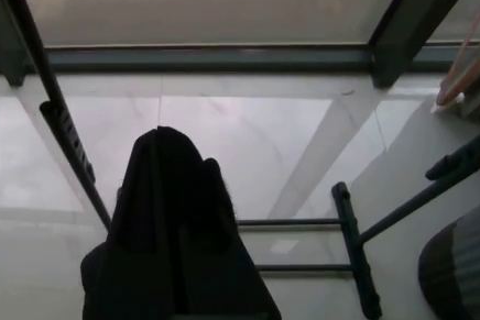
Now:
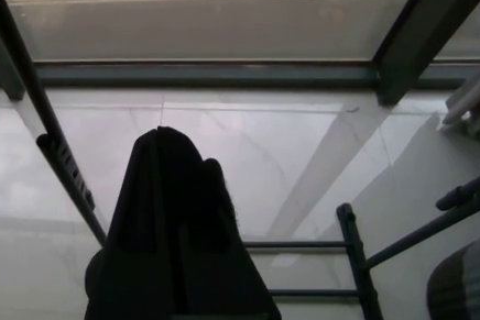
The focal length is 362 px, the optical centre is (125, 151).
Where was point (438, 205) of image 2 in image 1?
[428, 175]
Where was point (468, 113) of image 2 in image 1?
[462, 95]
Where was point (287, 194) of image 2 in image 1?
[284, 175]
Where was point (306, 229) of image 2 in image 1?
[303, 208]
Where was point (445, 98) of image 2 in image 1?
[439, 80]
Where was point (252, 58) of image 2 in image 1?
[249, 44]
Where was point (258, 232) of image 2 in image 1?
[258, 215]
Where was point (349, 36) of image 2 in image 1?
[344, 20]
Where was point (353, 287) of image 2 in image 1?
[347, 262]
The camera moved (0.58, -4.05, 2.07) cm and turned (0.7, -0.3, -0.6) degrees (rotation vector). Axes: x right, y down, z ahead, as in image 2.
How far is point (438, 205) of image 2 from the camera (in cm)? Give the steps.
In image 1: (428, 175)
Lens distortion: small
Without the rotation = (428, 175) rotated by (-0.7, 0.3, 0.6) degrees = (431, 183)
Disparity in y = 183 - 205 = -22 px
Pixels from centre = 183 - 151 = 32 px
Depth = (focal length × move down - pixels from centre × move ahead) / disparity = (362 × (-4.05) - 32 × 2.07) / (-22) = (-1466.1 - 66.24) / (-22) = -1532.34 / (-22) = 69.7 cm
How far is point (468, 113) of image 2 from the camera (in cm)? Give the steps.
In image 1: (462, 95)
Lens distortion: too large to triangulate
Depth ≈ 121.9 cm
